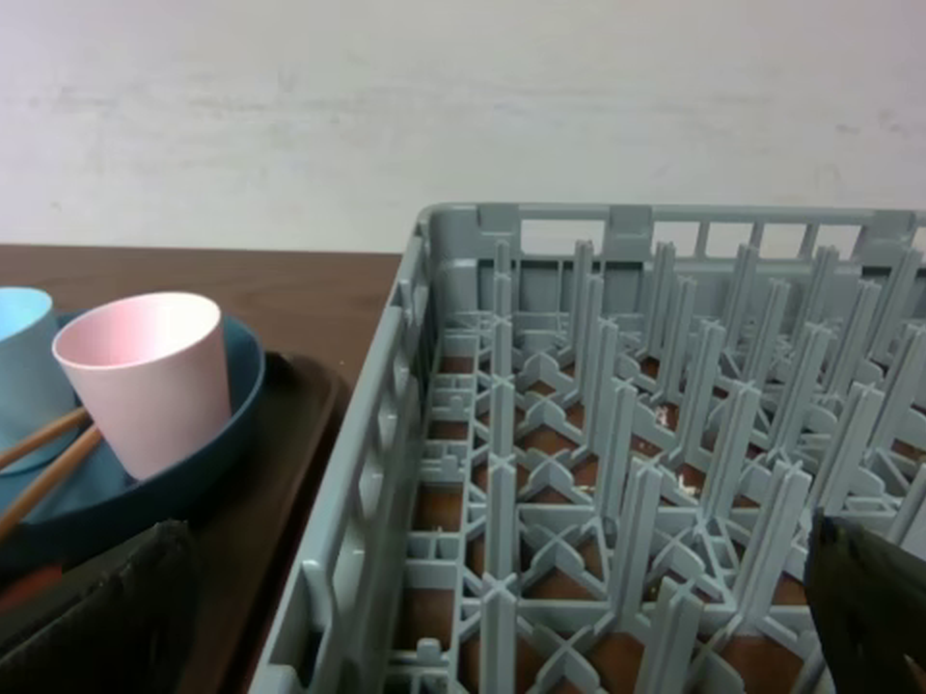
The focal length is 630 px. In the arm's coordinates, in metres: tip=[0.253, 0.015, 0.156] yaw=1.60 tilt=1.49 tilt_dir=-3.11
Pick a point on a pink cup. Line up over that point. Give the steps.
Pink cup: pixel (157, 382)
Going straight down, the gripper lands: below the image
Offset right in the image: about -0.157 m
Offset up in the image: about 0.177 m
Image right, in the arm's axes = (cos(yaw), sin(yaw)) = (cos(1.60), sin(1.60)) = (-0.029, 1.000)
Image up, in the arm's axes = (-sin(yaw), cos(yaw)) = (-1.000, -0.029)
Move = offset right * image right + offset up * image up = -0.157 * (-0.029, 1.000) + 0.177 * (-1.000, -0.029) = (-0.172, -0.162) m
Target = tip + move = (0.253, 0.015) + (-0.172, -0.162) = (0.081, -0.147) m
Length of the move = sqrt((-0.172)^2 + (-0.162)^2) = 0.236 m
Lined up already (within 0.02 m)? 0.236 >= 0.02, so no
